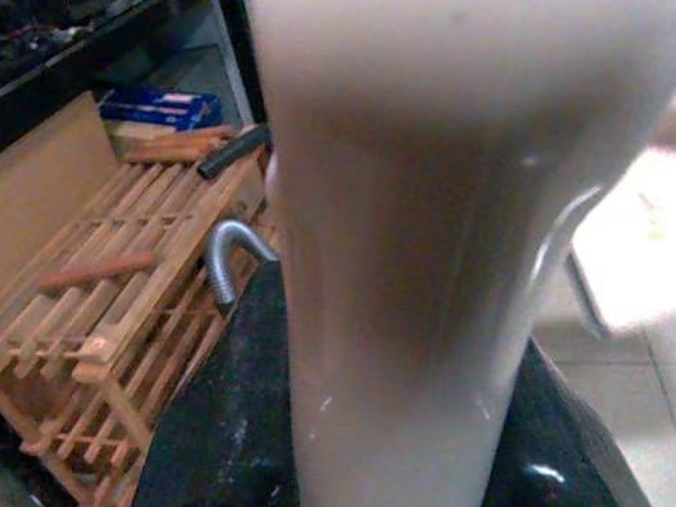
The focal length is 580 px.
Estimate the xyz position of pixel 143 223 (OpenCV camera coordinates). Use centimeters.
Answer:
(-28.9, -4.4, 84.2)

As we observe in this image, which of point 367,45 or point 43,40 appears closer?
point 367,45

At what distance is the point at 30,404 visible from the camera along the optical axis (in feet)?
2.554

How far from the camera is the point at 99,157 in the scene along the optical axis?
98.9 centimetres

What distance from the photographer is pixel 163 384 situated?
2.683ft

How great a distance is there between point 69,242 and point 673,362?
984 millimetres

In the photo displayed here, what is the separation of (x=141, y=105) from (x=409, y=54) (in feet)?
3.997

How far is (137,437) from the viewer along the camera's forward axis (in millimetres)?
691

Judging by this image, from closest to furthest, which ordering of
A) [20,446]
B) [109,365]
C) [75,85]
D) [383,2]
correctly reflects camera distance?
[383,2] → [109,365] → [20,446] → [75,85]

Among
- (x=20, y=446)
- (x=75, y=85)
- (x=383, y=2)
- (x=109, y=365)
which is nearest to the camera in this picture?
(x=383, y=2)

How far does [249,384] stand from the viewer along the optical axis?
2.43 inches

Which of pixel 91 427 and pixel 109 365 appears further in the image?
pixel 91 427

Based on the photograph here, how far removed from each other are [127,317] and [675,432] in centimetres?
80.4

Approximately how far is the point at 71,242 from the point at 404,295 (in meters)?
0.876

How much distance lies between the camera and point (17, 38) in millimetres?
901

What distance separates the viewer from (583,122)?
0.174 ft

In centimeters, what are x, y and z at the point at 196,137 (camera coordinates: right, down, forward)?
(-24.4, -20.0, 98.2)

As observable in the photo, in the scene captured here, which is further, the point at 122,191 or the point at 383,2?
the point at 122,191

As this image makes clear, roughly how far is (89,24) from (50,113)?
19.2 cm

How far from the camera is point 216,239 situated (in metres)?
0.818

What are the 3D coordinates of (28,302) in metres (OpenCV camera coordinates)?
(-0.406, 0.065, 0.737)

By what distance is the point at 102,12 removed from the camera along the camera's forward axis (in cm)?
100.0

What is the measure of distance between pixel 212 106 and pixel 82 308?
2.168ft
